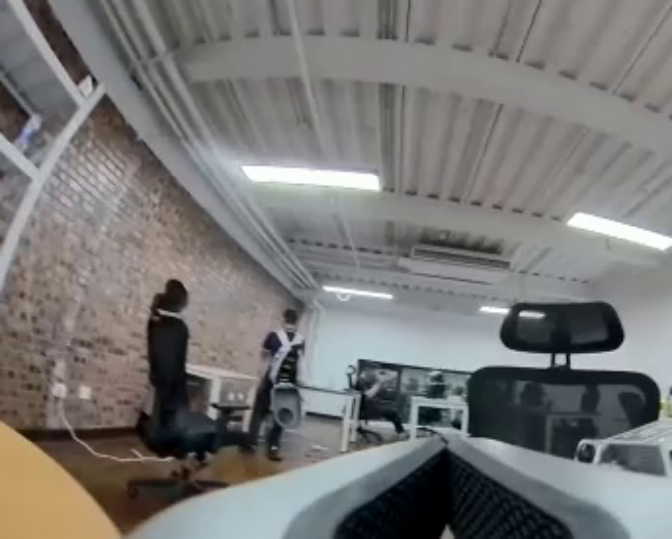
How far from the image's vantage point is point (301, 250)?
470.9 centimetres

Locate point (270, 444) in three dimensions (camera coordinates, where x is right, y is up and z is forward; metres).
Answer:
(-0.725, -1.681, 2.730)

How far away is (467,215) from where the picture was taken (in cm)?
293.9

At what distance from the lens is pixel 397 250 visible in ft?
14.305

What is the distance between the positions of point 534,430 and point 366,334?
4.186m

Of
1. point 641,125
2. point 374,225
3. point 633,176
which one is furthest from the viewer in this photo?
point 374,225

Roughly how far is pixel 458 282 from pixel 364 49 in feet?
11.740

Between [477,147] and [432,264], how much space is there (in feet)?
6.209

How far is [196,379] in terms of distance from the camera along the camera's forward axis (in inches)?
109.75

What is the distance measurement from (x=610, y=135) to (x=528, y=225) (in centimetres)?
136.3

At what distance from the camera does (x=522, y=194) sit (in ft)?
8.462

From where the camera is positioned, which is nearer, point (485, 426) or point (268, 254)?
point (485, 426)

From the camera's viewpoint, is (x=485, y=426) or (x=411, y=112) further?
(x=411, y=112)

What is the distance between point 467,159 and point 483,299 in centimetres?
270.5

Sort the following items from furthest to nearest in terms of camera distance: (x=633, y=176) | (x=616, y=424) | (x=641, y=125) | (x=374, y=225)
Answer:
(x=374, y=225), (x=633, y=176), (x=641, y=125), (x=616, y=424)

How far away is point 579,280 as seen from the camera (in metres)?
3.764

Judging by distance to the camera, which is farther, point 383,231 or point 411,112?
point 383,231

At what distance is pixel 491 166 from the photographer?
7.906 ft

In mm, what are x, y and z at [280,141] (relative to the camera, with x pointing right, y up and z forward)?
(-579, 1232, 2888)

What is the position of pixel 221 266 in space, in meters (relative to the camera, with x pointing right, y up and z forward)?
(-1.350, 0.043, 3.594)

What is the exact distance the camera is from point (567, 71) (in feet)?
4.383

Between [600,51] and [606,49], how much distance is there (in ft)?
0.132

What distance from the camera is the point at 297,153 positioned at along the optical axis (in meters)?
2.996
